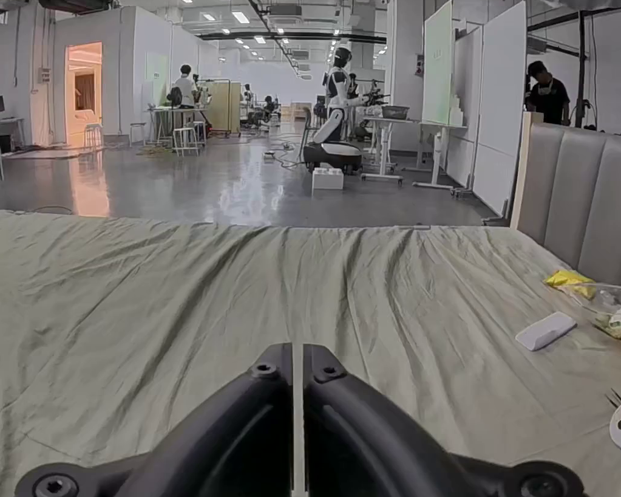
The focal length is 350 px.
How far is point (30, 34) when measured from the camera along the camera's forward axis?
4.475m

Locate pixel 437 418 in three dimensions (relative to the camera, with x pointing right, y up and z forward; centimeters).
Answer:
(15.8, -21.7, 38.6)

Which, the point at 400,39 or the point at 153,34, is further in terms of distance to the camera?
the point at 153,34

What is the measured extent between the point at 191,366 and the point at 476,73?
3645 millimetres

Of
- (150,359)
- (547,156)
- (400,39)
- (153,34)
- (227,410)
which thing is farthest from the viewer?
(153,34)

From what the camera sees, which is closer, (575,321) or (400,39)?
(575,321)

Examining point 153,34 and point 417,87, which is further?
point 153,34

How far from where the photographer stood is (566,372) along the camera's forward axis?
0.427 meters

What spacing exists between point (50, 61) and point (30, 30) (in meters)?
0.890

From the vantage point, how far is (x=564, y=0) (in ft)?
2.344

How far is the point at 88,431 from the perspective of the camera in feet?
1.040

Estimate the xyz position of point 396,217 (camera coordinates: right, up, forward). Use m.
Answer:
(0.697, 0.240, 2.744)

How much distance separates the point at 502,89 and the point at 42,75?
8.123m

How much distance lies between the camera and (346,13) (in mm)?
6266

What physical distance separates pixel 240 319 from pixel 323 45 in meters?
7.067

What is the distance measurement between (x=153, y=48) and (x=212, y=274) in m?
7.417

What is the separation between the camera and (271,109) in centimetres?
640.0

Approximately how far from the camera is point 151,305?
22.87 inches

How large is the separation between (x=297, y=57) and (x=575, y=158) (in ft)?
22.335

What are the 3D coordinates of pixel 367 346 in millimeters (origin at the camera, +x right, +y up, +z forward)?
(88, -153, 520)

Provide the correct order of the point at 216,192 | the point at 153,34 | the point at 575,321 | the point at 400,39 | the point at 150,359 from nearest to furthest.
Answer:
the point at 150,359, the point at 575,321, the point at 216,192, the point at 400,39, the point at 153,34

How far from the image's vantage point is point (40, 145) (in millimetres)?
5502

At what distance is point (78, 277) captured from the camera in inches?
24.96
